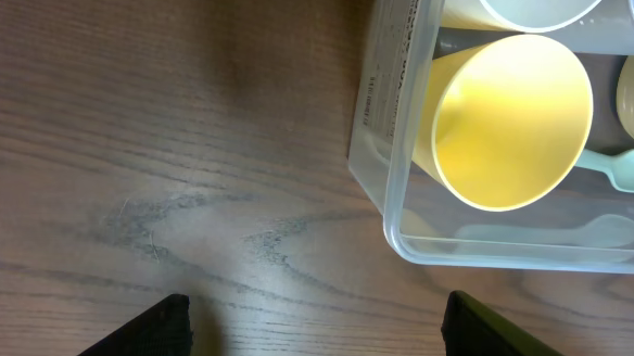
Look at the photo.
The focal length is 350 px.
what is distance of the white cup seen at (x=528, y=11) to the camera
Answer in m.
0.140 m
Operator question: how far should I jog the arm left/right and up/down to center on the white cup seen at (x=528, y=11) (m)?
right 0.088 m and up 0.074 m
